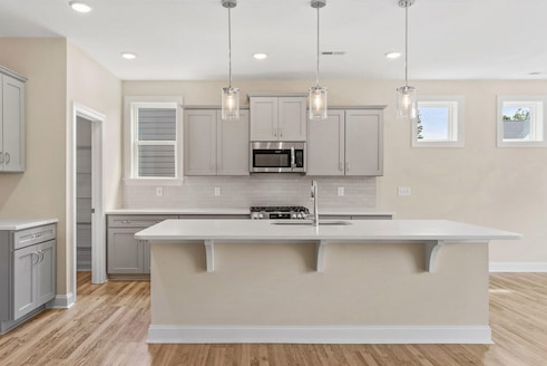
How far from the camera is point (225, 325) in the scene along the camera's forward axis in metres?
3.21

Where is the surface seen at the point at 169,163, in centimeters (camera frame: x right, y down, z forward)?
(-150, -28, 591)

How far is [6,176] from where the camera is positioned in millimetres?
3938

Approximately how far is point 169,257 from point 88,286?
2.39m

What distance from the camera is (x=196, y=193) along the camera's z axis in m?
5.80

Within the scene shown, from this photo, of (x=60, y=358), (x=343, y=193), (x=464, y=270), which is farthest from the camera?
(x=343, y=193)

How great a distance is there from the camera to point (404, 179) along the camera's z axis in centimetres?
595

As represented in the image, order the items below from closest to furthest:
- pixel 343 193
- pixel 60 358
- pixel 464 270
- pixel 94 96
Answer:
1. pixel 60 358
2. pixel 464 270
3. pixel 94 96
4. pixel 343 193

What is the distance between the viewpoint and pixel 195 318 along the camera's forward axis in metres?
3.19

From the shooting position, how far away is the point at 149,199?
5.79 meters

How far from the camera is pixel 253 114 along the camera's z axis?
5.45m

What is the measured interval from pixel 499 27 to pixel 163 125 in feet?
13.8

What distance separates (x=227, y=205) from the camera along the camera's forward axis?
5.82m

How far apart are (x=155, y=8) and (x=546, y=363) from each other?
3991 millimetres

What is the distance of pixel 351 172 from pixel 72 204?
11.2ft

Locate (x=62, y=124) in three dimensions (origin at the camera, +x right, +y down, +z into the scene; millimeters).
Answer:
(-2094, -581, 4008)

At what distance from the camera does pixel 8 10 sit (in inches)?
134

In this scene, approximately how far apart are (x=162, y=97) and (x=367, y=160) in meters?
2.97

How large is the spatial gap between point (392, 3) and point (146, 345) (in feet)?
11.0

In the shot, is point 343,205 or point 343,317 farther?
point 343,205

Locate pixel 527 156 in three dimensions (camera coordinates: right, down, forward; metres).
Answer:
(3.55, -0.36, 6.01)

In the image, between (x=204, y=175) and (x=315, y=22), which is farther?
(x=204, y=175)

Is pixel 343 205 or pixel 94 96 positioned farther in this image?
pixel 343 205
